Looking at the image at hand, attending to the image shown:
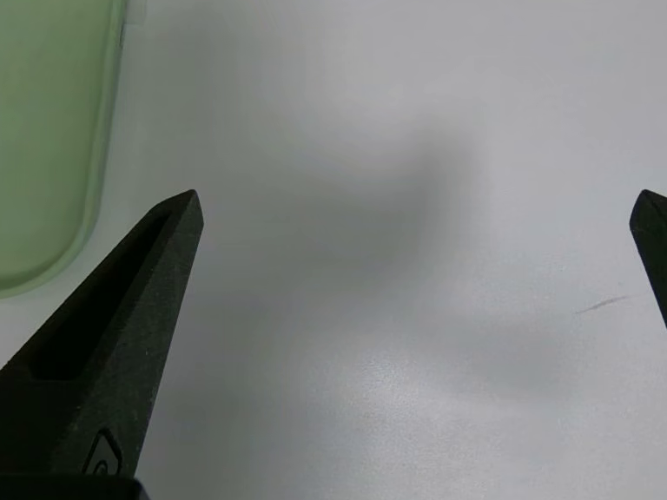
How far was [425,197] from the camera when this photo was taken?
0.728 feet

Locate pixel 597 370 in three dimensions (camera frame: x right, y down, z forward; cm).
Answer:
(10.6, 4.8, 22.1)

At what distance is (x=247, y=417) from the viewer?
218mm

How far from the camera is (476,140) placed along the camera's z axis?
0.223 meters

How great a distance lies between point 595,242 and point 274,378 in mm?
139

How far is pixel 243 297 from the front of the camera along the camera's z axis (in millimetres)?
219

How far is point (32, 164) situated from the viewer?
0.715 feet

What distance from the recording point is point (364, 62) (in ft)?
0.733

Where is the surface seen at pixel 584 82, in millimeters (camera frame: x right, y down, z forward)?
(104, -69, 225)

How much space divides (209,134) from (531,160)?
0.423 feet

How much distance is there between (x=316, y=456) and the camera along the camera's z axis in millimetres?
218

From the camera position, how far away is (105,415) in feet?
0.252

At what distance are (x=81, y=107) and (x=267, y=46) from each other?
75mm

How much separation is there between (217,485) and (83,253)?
0.101 meters

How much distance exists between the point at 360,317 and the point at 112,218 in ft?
0.335

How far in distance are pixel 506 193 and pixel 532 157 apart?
18mm

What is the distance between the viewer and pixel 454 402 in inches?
8.63

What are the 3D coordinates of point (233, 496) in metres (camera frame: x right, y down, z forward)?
(-0.037, 0.093, 0.217)
